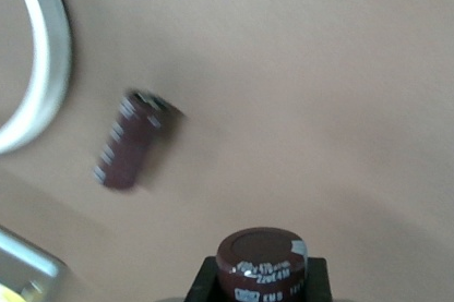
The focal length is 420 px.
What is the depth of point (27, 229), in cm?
31.4
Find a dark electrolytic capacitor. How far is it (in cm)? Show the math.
Location: (142, 115)
Opposite edges: (112, 188), (150, 94)
Apparent size = √((150 − 112)² + (188 − 94)²) = 101 px
Physical size ≈ 6.5 cm
Distance from the camera = focal length × physical size / apparent size = 420 × 6.5 / 101 = 27.0 cm
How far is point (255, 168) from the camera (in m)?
0.283
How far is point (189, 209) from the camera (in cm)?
29.5
